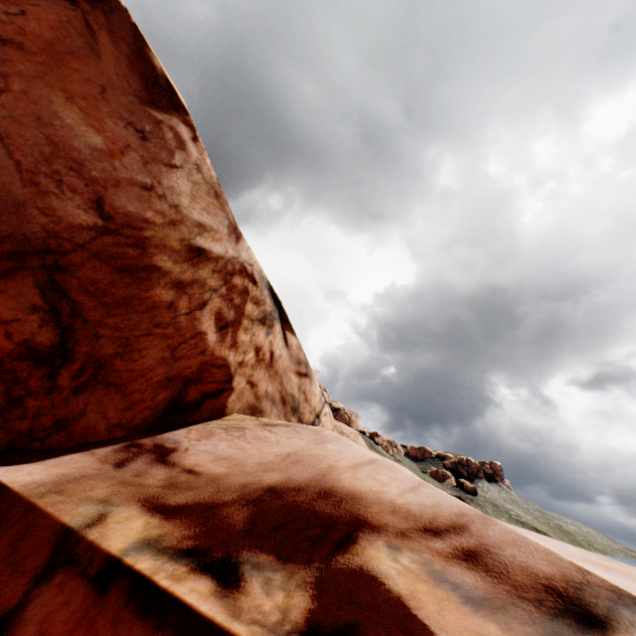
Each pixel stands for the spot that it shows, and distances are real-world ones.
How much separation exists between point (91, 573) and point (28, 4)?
9.91 m

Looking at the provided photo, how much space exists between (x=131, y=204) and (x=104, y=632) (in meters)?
5.87

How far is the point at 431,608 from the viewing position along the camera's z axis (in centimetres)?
215

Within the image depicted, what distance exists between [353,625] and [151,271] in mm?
5750

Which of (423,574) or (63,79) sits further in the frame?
(63,79)

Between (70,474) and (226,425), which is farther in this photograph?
(226,425)

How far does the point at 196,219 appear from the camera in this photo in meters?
6.65

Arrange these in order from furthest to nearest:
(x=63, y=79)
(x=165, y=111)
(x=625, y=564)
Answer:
(x=165, y=111)
(x=63, y=79)
(x=625, y=564)

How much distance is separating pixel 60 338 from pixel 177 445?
254 cm

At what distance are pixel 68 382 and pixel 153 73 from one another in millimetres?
6917

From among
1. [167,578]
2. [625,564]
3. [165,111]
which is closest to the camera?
[167,578]

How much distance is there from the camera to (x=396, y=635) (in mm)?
1959

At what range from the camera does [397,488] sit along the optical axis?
3.76 metres

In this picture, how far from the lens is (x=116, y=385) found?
5.59 m

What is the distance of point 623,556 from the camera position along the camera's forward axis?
77.7m

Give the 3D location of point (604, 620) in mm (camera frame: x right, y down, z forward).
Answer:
(1870, 1974, 2074)

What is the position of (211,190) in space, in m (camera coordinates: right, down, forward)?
(-2.41, -2.88, 7.16)

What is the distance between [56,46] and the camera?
20.4 ft

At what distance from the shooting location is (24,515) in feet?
11.1

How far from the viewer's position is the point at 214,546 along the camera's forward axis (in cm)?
286

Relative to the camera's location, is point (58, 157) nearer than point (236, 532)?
No

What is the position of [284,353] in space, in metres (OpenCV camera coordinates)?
(-0.89, 0.95, 8.54)

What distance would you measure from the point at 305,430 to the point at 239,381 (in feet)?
6.60
